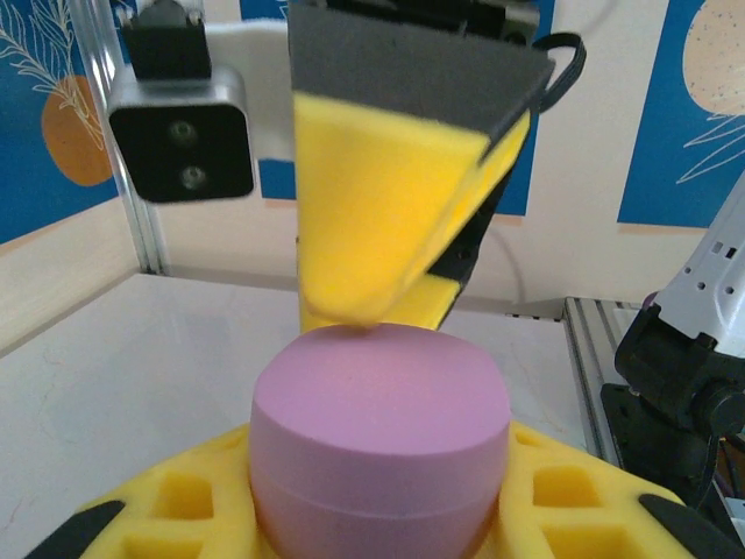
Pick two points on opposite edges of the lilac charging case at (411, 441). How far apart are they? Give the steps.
Actual size ~ 3.5 cm
Edge pixels: (249, 441), (508, 441)
Size in the image = 508 - 249 = 259 px
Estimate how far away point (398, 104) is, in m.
0.080
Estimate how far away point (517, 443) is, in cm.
7.4
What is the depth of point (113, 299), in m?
0.716
